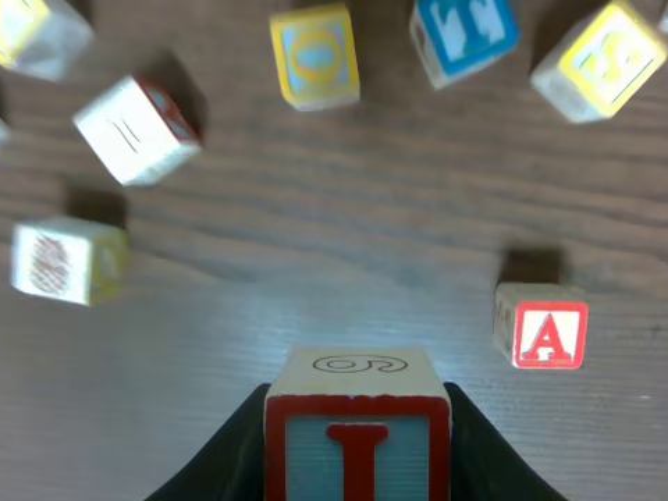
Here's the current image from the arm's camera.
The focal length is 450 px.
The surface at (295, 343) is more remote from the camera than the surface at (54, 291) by 30 mm.
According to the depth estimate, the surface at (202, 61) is 200 mm from the camera.
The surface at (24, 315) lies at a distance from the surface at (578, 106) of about 273 mm.
